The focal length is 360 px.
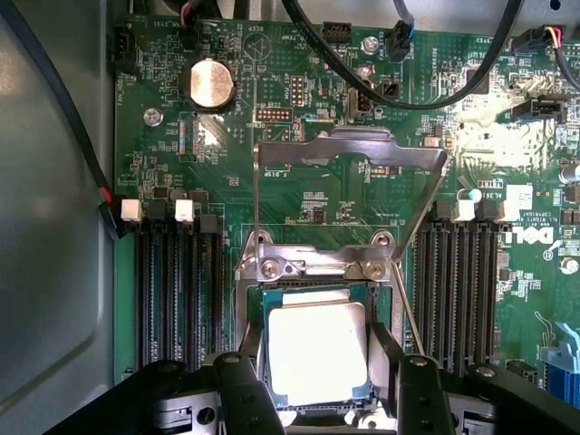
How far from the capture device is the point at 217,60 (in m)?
0.155

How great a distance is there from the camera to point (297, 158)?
0.362 feet

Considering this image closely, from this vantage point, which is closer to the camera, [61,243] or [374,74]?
[61,243]

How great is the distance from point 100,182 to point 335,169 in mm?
97

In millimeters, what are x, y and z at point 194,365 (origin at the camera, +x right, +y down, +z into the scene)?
(-42, 63, 156)

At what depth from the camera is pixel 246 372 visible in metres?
0.092

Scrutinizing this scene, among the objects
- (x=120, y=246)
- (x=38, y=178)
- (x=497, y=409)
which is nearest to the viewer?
(x=497, y=409)

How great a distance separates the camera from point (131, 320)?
0.154 metres

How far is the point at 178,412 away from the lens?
0.287 ft

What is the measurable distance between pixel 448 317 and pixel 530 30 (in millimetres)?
132

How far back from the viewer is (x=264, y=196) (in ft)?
0.519

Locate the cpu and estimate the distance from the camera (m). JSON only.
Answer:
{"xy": [317, 355], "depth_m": 0.140}

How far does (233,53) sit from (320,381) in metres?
0.143

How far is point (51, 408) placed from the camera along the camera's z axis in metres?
0.113

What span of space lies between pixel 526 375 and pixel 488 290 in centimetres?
4.1

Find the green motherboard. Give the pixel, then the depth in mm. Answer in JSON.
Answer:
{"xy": [163, 54], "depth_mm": 153}

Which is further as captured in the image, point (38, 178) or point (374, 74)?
point (374, 74)

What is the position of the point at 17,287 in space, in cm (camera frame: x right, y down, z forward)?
(-7.5, 1.8, 9.8)

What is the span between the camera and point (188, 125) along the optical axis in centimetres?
15.5
